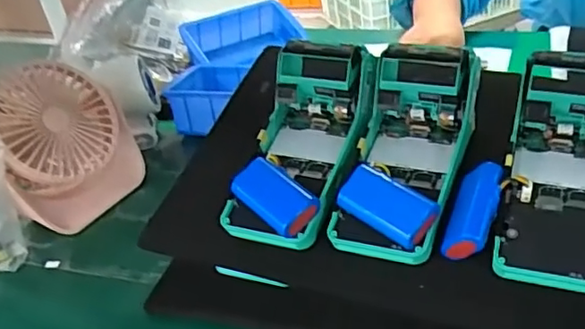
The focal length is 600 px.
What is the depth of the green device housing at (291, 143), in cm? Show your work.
Opposite edges: (339, 44), (268, 244)
Real span ≈ 16.7 cm
Span in the image = √((339 − 268)² + (244 − 44)²) = 212 px
Distance = focal length × real span / span in the image = 600 × 16.7 / 212 = 47.3 cm
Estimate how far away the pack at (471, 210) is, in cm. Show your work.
Opposite edges: (490, 161), (459, 260)
Real span ≈ 7.0 cm
Span in the image = √((490 − 459)² + (260 − 161)²) = 104 px
Distance = focal length × real span / span in the image = 600 × 7.0 / 104 = 40.4 cm
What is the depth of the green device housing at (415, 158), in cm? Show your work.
Opposite edges: (441, 47), (377, 259)
Real span ≈ 16.4 cm
Span in the image = √((441 − 377)² + (259 − 47)²) = 221 px
Distance = focal length × real span / span in the image = 600 × 16.4 / 221 = 44.5 cm
